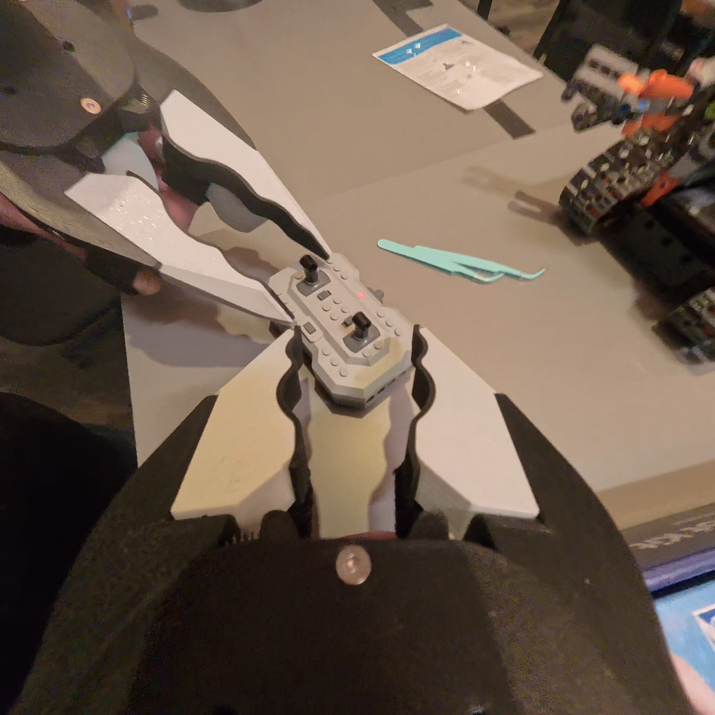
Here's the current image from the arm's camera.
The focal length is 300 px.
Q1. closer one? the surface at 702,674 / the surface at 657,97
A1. surface at 702,674

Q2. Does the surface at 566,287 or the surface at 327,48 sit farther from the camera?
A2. surface at 327,48

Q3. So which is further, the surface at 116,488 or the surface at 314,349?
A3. surface at 116,488

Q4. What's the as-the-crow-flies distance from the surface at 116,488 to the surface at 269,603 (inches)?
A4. 10.7

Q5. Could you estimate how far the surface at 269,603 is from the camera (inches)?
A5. 1.8

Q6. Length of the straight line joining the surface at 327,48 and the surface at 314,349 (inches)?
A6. 32.5

